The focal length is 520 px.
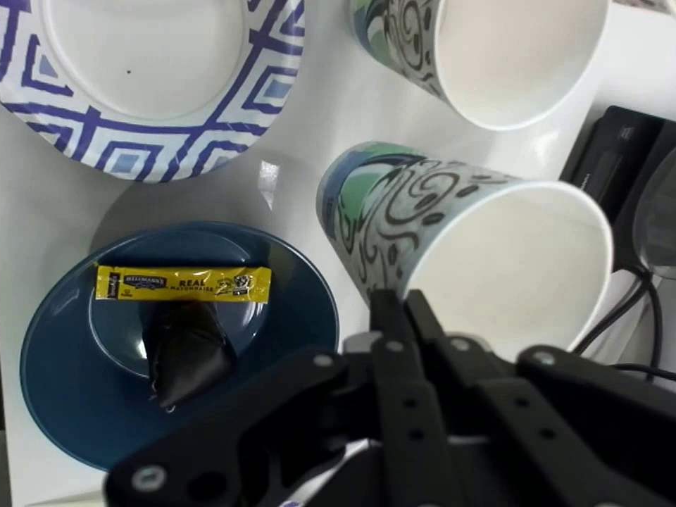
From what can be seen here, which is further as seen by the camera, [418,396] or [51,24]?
[51,24]

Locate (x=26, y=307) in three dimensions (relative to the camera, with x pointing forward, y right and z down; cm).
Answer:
(30.8, -19.2, 3.3)

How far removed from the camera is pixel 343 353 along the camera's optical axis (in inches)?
5.35

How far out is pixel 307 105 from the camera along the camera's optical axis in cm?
31.6

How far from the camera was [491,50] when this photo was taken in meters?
0.267

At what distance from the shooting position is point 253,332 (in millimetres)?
369

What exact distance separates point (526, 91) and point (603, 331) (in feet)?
1.088

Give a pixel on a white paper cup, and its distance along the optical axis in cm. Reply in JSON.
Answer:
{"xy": [389, 219], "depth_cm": 18.1}

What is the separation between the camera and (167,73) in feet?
0.899

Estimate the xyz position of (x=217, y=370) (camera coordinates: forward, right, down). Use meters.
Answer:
(0.310, -0.073, 0.071)

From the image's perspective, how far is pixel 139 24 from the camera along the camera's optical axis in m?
0.258

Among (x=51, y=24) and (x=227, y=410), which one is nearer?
(x=227, y=410)

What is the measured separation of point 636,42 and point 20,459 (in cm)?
54.2

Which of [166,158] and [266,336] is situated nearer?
[166,158]

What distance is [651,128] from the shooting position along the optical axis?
1.357 ft

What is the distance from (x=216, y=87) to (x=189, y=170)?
0.165 feet

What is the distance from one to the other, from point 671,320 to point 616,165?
0.203 m

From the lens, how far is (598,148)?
0.408 m
